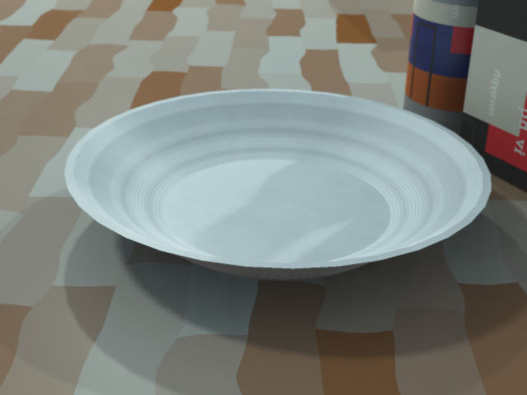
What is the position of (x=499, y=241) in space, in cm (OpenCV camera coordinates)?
(8.8, 1.6, 30.7)

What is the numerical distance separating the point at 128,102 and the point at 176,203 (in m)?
0.13

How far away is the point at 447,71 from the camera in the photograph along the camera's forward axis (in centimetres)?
37.9

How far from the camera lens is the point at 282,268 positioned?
243mm

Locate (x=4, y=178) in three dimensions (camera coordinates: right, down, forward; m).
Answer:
(-0.109, -0.008, 0.346)

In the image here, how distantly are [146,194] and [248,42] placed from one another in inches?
9.42

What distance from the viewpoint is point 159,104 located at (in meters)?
0.36

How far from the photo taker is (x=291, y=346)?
248 mm

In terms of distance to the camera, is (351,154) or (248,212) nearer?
(248,212)

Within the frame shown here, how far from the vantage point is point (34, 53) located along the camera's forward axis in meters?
0.50

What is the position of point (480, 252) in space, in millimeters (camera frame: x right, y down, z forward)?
(79, 20, 300)

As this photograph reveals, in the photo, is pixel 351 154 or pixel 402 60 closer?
pixel 351 154

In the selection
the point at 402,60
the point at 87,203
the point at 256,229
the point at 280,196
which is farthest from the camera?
the point at 402,60

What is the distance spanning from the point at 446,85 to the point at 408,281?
0.13 meters

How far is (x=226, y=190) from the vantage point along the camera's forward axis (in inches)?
13.05

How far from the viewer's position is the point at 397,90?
45.7 cm

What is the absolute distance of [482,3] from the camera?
0.34m

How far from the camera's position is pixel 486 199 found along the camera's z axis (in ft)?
0.93

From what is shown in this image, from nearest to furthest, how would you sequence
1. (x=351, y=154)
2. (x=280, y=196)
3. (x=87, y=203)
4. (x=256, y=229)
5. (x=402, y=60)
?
1. (x=87, y=203)
2. (x=256, y=229)
3. (x=280, y=196)
4. (x=351, y=154)
5. (x=402, y=60)

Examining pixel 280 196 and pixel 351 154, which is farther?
pixel 351 154

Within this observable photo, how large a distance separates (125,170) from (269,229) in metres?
0.06

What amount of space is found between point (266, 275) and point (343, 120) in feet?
0.39

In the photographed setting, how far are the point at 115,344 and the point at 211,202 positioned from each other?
0.09 meters
